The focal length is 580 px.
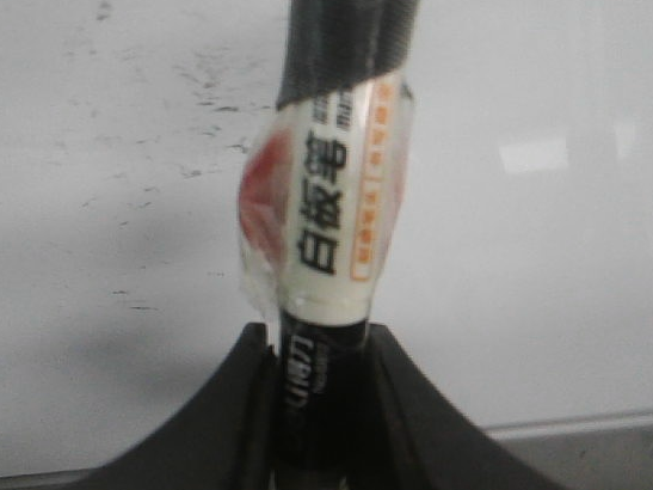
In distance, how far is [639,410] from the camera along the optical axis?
1.182ft

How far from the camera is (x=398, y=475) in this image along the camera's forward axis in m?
0.075

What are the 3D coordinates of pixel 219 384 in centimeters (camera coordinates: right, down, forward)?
(-1.7, 2.2, 9.4)

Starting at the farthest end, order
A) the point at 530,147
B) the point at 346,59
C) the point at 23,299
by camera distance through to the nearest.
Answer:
the point at 23,299 → the point at 530,147 → the point at 346,59

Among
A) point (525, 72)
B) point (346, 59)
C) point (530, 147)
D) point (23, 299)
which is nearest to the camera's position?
point (346, 59)

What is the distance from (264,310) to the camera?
0.361 feet

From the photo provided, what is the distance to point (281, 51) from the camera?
0.201 m

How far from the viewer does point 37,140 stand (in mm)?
219

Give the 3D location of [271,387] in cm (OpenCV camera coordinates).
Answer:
(-1.0, 2.5, 10.5)

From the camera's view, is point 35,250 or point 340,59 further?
point 35,250

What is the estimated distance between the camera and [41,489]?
38.1 cm

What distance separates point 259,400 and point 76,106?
0.521 feet

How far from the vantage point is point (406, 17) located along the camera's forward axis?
0.083m

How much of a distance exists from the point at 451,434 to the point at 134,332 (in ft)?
0.799

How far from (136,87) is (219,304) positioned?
116mm

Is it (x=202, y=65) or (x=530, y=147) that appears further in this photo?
(x=530, y=147)

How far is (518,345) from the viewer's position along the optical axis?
317mm

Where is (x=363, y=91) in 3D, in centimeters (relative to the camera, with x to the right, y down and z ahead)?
(0.5, -2.2, 8.4)

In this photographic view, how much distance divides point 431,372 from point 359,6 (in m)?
0.276

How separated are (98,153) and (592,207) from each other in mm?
207

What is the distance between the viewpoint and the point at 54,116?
0.697ft

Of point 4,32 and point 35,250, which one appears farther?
point 35,250

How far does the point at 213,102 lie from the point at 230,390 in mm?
144
